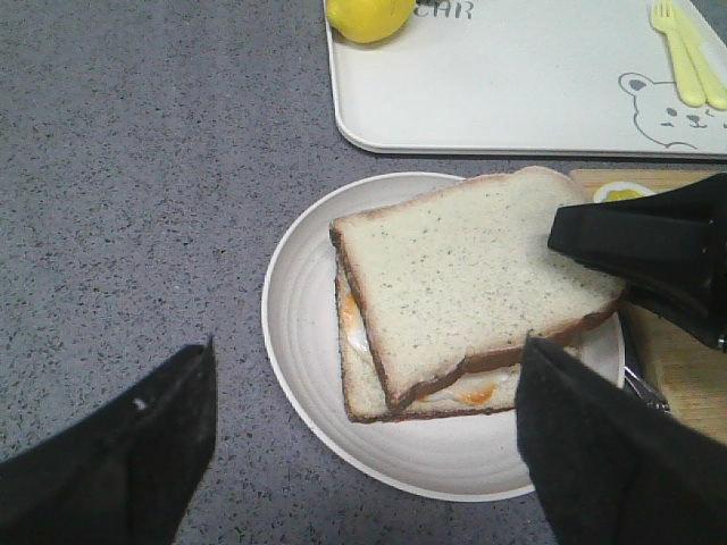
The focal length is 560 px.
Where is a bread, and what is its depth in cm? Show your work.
Location: (452, 271)
Opposite edges: (452, 186), (511, 365)
Apparent size = sqrt((511 - 452)^2 + (365 - 186)^2) = 188 px
Physical size ≈ 10.8 cm
Depth = focal length * physical size / apparent size = 560 * 10.8 / 188 = 32.2 cm
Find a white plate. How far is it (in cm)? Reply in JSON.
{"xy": [460, 459], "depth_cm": 28.2}
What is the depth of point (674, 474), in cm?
6.8
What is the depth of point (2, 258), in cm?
32.1
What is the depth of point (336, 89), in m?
0.42
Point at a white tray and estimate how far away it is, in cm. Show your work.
Location: (559, 76)
Opposite edges: (331, 73), (672, 78)
Apparent size = sqrt((672 - 331)^2 + (78 - 73)^2) = 341 px
Physical size ≈ 30.9 cm
Depth = focal length * physical size / apparent size = 560 * 30.9 / 341 = 50.7 cm
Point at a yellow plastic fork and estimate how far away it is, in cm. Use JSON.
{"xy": [690, 90], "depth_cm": 48.9}
